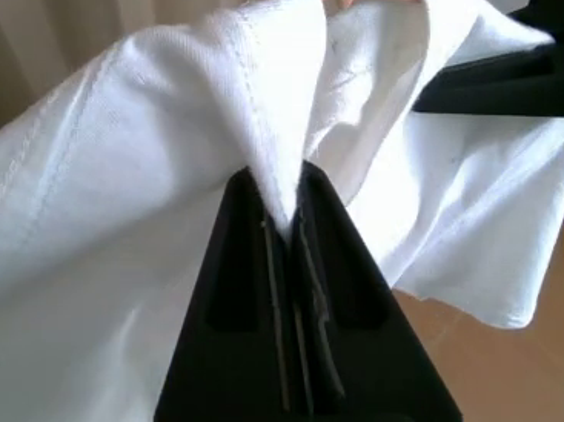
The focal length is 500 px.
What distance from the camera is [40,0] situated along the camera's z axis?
765 millimetres

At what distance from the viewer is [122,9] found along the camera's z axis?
0.88m

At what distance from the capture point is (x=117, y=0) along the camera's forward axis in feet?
2.84

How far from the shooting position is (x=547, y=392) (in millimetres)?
1349

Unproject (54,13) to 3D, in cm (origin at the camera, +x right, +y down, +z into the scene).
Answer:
(-38.3, -33.4, 79.8)

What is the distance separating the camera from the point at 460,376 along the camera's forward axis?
1.35 m

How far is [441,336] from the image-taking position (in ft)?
4.64

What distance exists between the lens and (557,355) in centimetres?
141.0

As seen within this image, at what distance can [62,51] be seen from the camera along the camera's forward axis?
2.817 feet

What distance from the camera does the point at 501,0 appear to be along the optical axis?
1585 millimetres
